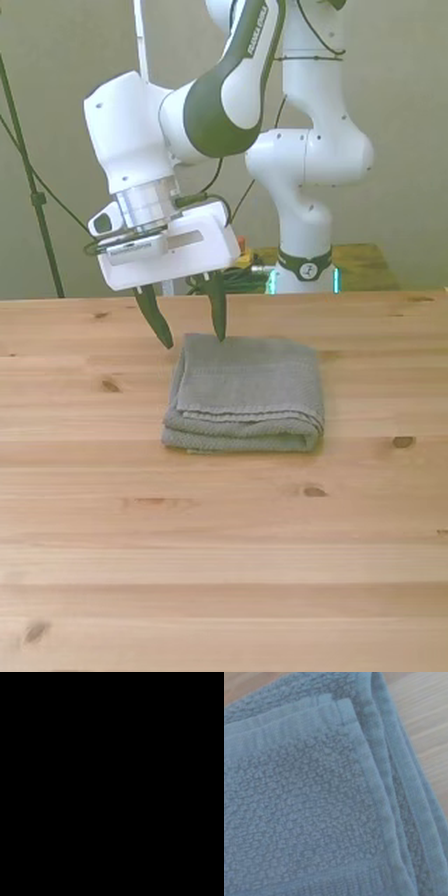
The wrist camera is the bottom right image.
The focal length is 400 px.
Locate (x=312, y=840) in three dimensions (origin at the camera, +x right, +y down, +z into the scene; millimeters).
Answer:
(-12, 29, 202)

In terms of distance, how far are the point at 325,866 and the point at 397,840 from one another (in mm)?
37

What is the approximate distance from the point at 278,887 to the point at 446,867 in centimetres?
8.1

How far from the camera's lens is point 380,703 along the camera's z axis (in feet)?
0.727

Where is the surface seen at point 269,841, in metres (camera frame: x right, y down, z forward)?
(-0.034, 0.030, 0.206)

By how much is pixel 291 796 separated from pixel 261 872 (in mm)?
42

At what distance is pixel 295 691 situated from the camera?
231 millimetres

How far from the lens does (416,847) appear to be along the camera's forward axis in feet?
0.643

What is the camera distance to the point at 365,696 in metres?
0.217

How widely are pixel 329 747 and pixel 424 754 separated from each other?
0.167 ft

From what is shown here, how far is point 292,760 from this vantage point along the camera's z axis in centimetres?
21.3

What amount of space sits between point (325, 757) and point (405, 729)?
0.155 ft

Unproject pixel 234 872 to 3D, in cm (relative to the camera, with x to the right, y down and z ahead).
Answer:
(-5.2, 4.5, 20.4)

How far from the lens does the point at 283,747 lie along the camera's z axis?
0.705ft

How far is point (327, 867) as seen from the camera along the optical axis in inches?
7.70

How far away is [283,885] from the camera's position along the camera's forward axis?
19.7 centimetres

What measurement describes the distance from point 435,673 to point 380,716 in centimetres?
3.8

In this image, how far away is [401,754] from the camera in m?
0.211
